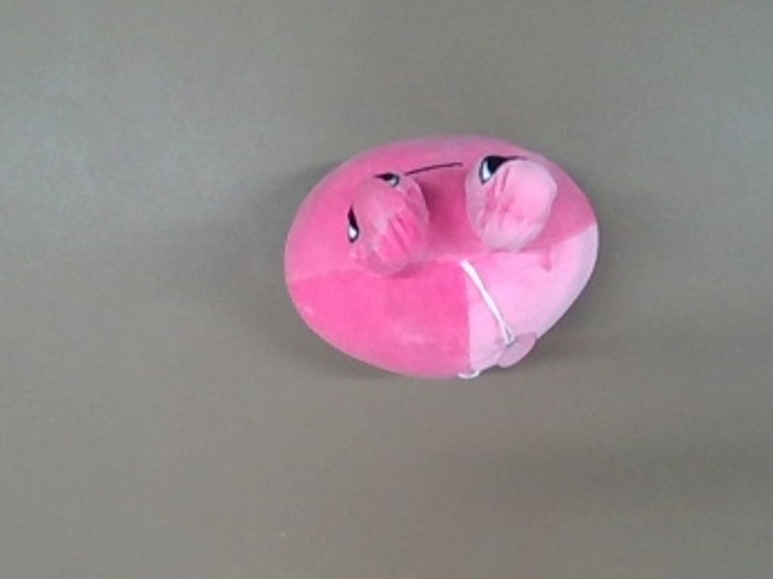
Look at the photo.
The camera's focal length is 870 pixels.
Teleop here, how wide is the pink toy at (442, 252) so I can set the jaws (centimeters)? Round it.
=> 19 cm wide.
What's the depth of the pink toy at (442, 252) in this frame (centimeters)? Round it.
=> It's about 47 cm away.
